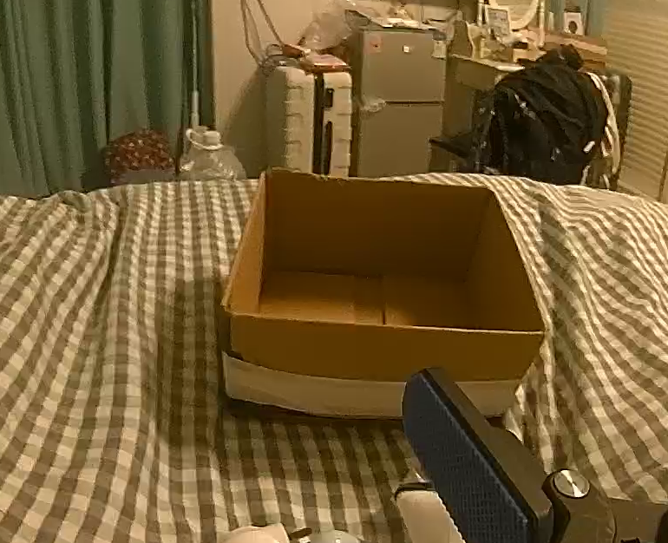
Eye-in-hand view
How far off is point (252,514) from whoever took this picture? 31.5 cm
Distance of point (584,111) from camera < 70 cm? No
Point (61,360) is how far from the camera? 34.9 cm
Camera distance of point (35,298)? 34.5 cm
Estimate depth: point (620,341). 41.9 cm
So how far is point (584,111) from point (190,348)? 146.9 cm
